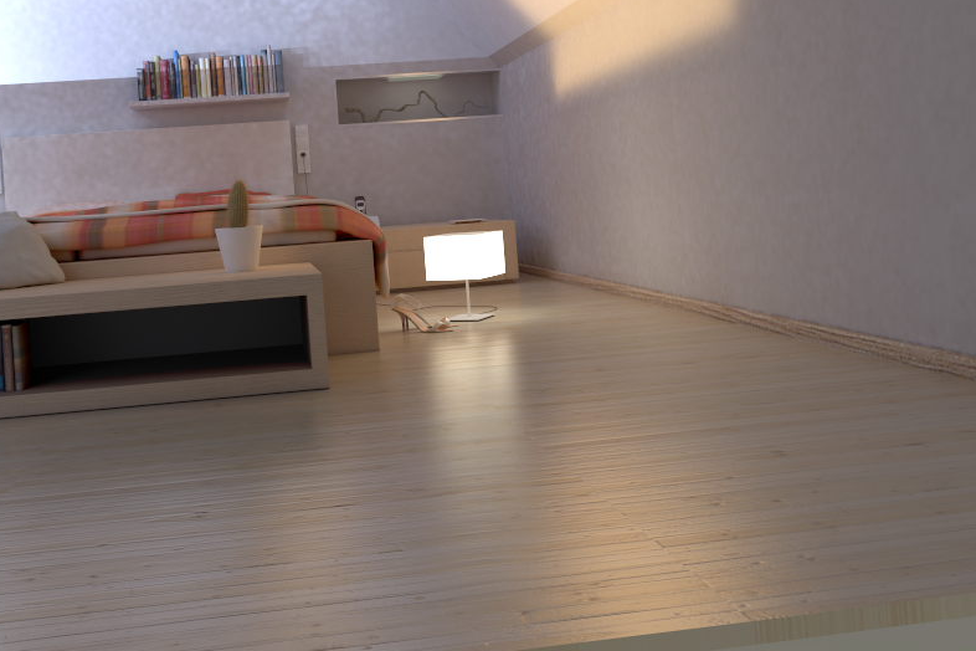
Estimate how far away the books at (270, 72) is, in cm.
647.6
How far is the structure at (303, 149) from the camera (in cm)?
658.9
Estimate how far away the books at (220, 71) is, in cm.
643.5
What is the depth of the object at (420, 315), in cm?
410.3
